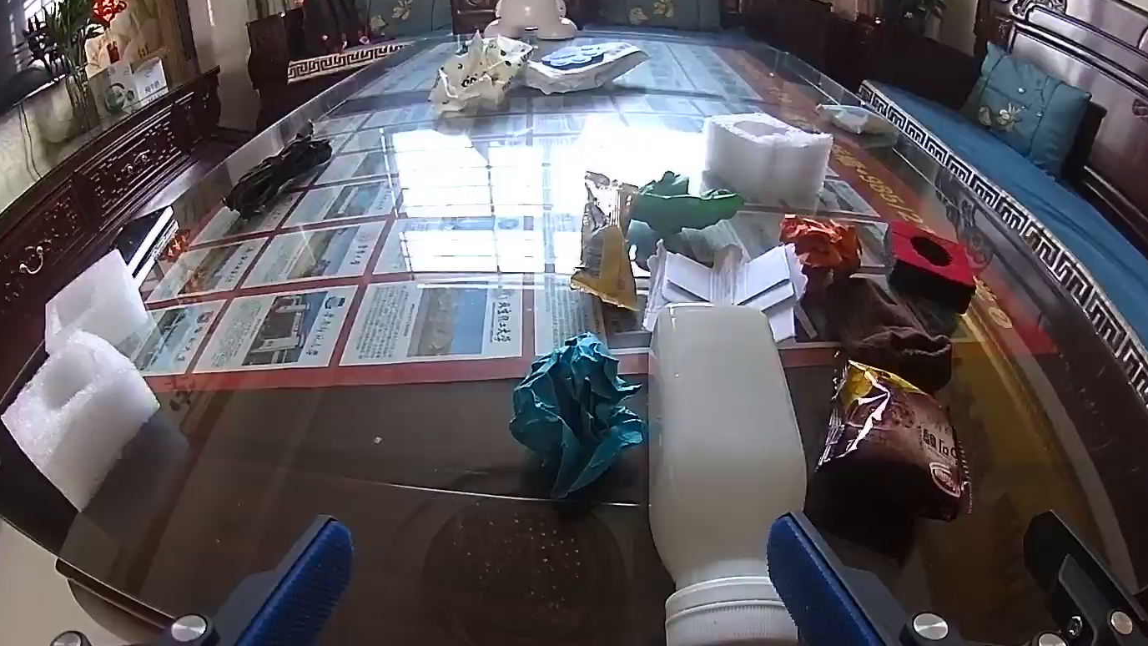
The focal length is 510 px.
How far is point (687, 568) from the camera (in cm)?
14.0
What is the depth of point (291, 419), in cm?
22.6
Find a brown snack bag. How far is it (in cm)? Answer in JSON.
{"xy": [897, 445], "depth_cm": 16.9}
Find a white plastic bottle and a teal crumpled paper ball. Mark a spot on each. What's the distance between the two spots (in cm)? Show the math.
White plastic bottle: pixel (717, 461), depth: about 14.8 cm
Teal crumpled paper ball: pixel (576, 411), depth: about 19.4 cm
Difference across the image: about 4.3 cm
Depth difference = 19.4 - 14.8 = 4.6 cm
Straight-line distance = sqrt(difference across the image^2 + depth difference^2) = sqrt(4.3^2 + 4.6^2) = 6.3 cm
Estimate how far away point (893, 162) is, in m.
0.491
